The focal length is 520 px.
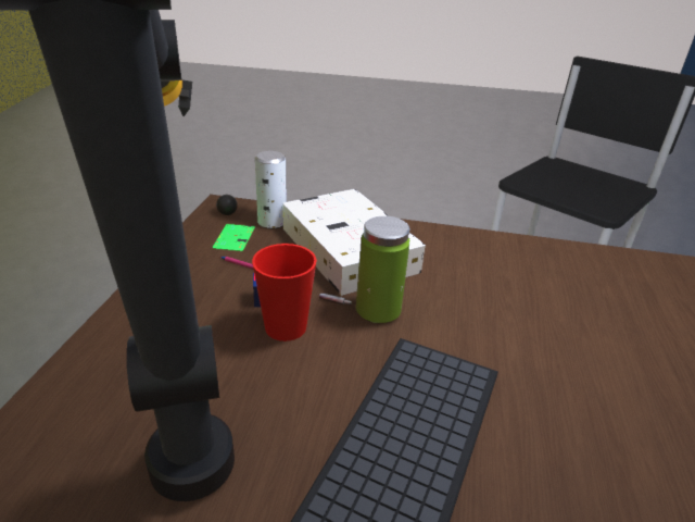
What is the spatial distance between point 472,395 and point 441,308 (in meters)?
0.187

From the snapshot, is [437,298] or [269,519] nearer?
[269,519]

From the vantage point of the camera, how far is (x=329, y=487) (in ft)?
1.643

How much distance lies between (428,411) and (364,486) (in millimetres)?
121

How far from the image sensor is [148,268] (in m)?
0.323

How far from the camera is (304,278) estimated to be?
2.108ft

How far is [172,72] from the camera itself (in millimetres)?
580

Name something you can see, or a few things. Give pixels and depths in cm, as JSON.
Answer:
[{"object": "card", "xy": [234, 237], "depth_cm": 91.9}, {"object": "can", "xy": [270, 188], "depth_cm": 90.5}, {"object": "cup", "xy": [285, 293], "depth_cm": 64.3}, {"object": "box", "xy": [339, 235], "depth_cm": 83.7}]

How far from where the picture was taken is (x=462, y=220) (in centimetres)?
265.4

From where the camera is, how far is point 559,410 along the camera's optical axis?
2.042 ft

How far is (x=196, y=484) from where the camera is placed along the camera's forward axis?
1.586 ft

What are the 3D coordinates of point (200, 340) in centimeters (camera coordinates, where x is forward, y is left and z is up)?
(43.7, 12.5, -6.8)

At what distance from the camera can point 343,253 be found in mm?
790

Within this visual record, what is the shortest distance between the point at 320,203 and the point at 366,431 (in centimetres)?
47.1

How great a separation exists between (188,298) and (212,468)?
0.207 m

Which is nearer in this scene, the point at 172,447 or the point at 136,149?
the point at 136,149

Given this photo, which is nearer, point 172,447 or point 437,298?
point 172,447

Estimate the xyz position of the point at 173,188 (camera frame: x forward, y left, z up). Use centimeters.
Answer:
(30.2, 10.3, 4.2)
